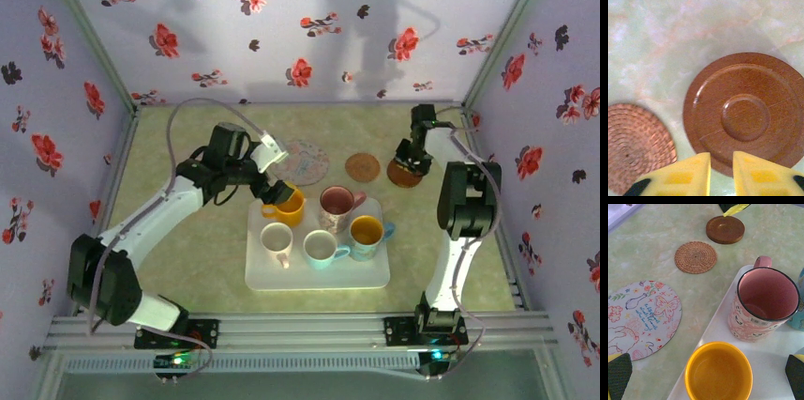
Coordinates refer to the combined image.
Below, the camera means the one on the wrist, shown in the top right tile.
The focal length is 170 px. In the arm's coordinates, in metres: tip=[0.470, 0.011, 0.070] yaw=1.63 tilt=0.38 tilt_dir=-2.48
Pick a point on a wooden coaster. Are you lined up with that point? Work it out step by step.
Wooden coaster: pixel (747, 115)
Spot straight below the gripper: (734, 129)
Error right in the image ≈ 0.011 m
Error up in the image ≈ 0.012 m
Image right, in the arm's axes = (cos(yaw), sin(yaw)) = (cos(1.63), sin(1.63)) = (-0.059, 0.998)
Image up, in the arm's axes = (-sin(yaw), cos(yaw)) = (-0.998, -0.059)
Move = error right × image right + error up × image up = 0.011 × (-0.059, 0.998) + 0.012 × (-0.998, -0.059) = (-0.013, 0.010) m
Target = tip + move = (0.470, 0.011) + (-0.013, 0.010) = (0.457, 0.021) m
Distance to move = √((-0.013)² + 0.010²) = 0.016 m
Lined up (within 0.02 m)? 0.016 < 0.02, so yes
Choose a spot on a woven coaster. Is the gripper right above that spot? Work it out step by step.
Woven coaster: pixel (626, 145)
Spot straight below the gripper: (734, 129)
Error right in the image ≈ -0.115 m
Error up in the image ≈ -0.024 m
Image right, in the arm's axes = (cos(yaw), sin(yaw)) = (cos(1.63), sin(1.63)) = (-0.059, 0.998)
Image up, in the arm's axes = (-sin(yaw), cos(yaw)) = (-0.998, -0.059)
Move = error right × image right + error up × image up = -0.115 × (-0.059, 0.998) + (-0.024) × (-0.998, -0.059) = (0.031, -0.113) m
Target = tip + move = (0.470, 0.011) + (0.031, -0.113) = (0.501, -0.102) m
Distance to move = √(0.031² + (-0.113)²) = 0.117 m
Lined up (within 0.02 m)? 0.117 ≥ 0.02, so no
